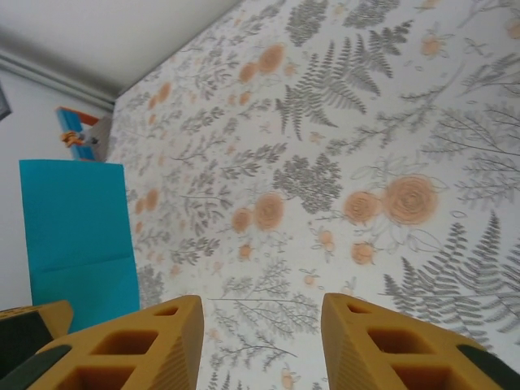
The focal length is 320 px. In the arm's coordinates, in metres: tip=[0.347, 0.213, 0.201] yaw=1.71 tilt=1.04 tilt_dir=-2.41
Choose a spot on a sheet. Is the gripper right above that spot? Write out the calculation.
Sheet: pixel (322, 146)
Where the gripper would land: (446, 306)
Offset right in the image: about -0.084 m
Offset up in the image: about 0.151 m
Image right, in the arm's axes = (cos(yaw), sin(yaw)) = (cos(1.71), sin(1.71)) = (-0.139, 0.990)
Image up, in the arm's axes = (-sin(yaw), cos(yaw)) = (-0.990, -0.139)
Move = offset right * image right + offset up * image up = -0.084 * (-0.139, 0.990) + 0.151 * (-0.990, -0.139) = (-0.138, -0.104) m
New position = tip + move = (0.347, 0.213) + (-0.138, -0.104) = (0.209, 0.109) m
Distance to move = sqrt((-0.138)^2 + (-0.104)^2) = 0.173 m
Lined up (within 0.02 m)? 0.173 >= 0.02, so no
